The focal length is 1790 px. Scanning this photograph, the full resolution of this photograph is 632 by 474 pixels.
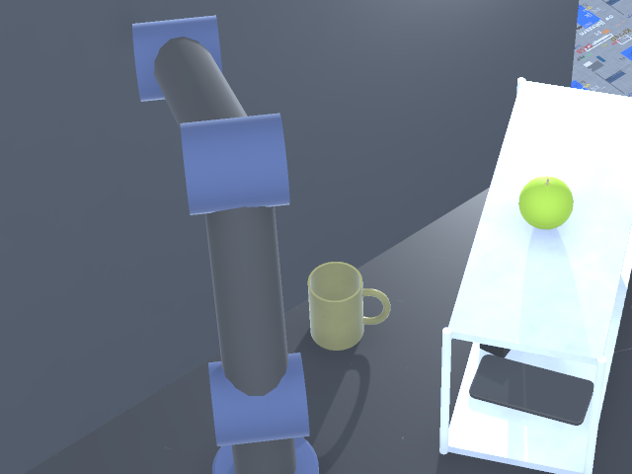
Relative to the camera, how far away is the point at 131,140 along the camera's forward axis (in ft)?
8.283

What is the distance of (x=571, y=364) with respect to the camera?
7.706ft

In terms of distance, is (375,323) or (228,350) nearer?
(228,350)

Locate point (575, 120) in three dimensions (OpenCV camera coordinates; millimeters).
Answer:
(340, -152, 2342)

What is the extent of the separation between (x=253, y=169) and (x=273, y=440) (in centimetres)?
38.0

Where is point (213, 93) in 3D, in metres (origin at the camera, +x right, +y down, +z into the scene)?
(-0.119, -0.167, 2.074)

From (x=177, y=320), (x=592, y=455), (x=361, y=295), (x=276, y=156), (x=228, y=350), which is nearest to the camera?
(x=276, y=156)

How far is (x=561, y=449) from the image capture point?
7.399 ft

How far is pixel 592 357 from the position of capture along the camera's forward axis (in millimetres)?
2068

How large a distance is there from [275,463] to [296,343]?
10.98 inches

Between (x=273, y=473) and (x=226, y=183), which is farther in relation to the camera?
(x=273, y=473)

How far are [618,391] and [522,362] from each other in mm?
130

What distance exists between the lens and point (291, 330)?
7.949 feet

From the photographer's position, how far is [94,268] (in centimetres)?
263.3

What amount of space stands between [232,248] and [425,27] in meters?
0.942

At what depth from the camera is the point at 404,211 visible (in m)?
3.078

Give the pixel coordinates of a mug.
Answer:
(340, 305)

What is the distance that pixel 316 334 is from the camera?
7.843ft
